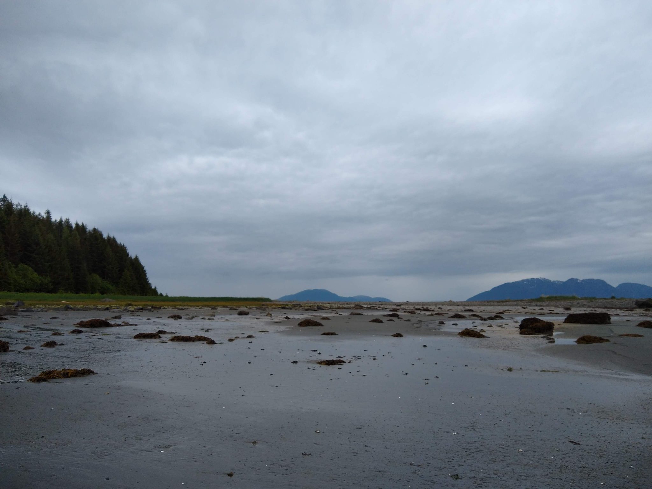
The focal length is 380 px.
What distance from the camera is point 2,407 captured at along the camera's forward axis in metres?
5.57

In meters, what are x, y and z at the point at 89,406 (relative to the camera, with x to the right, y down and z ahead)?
(-3.58, 2.45, 5.80)

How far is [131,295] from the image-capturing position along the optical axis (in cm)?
6825

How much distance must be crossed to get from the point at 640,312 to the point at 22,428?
125 ft

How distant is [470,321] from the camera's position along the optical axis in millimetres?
25016

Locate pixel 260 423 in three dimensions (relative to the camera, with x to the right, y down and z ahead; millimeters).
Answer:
(-921, 2504, 5371)

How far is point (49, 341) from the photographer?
38.1ft

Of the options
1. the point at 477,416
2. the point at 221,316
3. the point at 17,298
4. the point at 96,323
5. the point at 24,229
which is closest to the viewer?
the point at 477,416

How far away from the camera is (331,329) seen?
62.0 feet

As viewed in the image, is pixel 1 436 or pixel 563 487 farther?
pixel 1 436

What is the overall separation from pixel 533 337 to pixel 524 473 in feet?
41.8

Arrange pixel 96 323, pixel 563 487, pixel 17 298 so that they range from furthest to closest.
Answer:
pixel 17 298 → pixel 96 323 → pixel 563 487

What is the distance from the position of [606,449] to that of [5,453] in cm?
673

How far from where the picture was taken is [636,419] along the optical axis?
218 inches

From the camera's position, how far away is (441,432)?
5094mm

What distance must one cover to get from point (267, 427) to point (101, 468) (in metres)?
2.00

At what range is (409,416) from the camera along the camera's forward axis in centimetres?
572

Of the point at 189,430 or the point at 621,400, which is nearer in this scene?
the point at 189,430

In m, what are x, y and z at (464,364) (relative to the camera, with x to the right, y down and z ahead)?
(3.56, 3.07, 9.86)

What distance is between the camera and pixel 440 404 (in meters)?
6.33

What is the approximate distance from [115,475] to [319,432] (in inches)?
93.8

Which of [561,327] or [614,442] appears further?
[561,327]

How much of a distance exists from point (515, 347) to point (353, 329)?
790 cm
